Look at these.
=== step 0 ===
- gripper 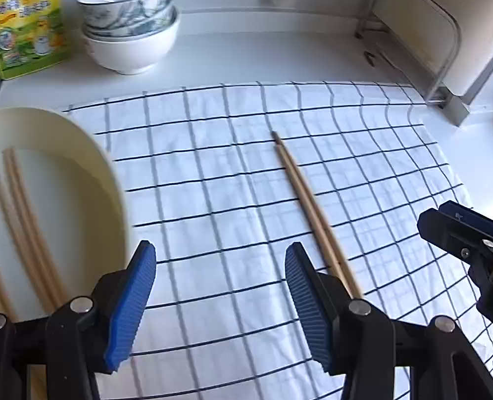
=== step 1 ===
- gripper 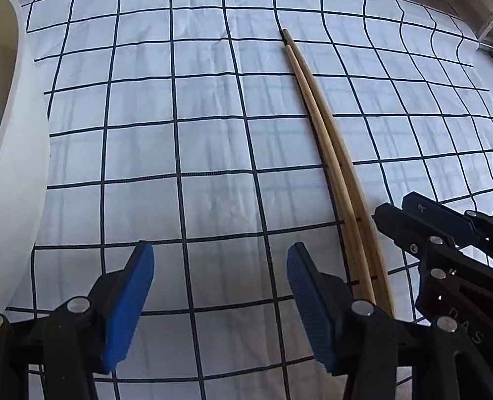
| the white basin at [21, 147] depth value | 104 mm |
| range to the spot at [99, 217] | 161 mm |
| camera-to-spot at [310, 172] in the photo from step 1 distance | 193 mm |
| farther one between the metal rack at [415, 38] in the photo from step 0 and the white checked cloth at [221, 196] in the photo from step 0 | The metal rack |
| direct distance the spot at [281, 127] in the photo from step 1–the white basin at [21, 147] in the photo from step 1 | 157 mm |
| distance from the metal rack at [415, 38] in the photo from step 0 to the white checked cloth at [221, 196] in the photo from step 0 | 423 mm |
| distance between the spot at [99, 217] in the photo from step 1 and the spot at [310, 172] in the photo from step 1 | 134 mm |
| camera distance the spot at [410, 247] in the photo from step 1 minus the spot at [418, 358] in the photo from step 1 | 75 mm |
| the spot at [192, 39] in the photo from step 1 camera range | 213 mm |
